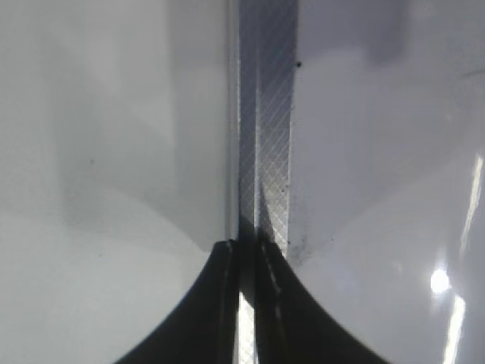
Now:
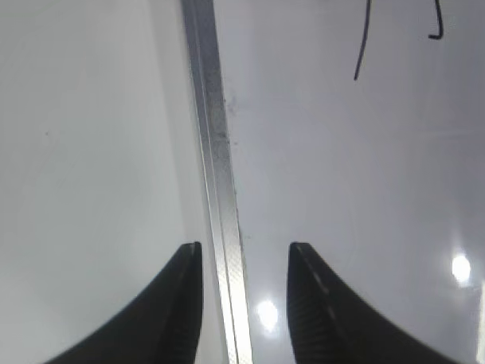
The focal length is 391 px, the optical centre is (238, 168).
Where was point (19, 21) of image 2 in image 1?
out of view
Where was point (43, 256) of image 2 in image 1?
out of view
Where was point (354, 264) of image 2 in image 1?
out of view
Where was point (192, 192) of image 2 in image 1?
hidden
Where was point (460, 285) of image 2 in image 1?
out of view
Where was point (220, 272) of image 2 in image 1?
out of view
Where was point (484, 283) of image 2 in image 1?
out of view
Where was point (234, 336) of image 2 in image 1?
out of view
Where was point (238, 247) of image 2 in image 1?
out of view
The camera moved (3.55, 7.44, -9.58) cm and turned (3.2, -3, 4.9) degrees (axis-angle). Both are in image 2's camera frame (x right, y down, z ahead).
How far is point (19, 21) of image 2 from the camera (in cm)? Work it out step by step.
Same point in image 1: out of view, so can't triangulate
Depth ~ 24.6 cm
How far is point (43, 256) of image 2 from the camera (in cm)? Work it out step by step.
Same point in image 1: out of view, so can't triangulate
Depth ~ 29.9 cm
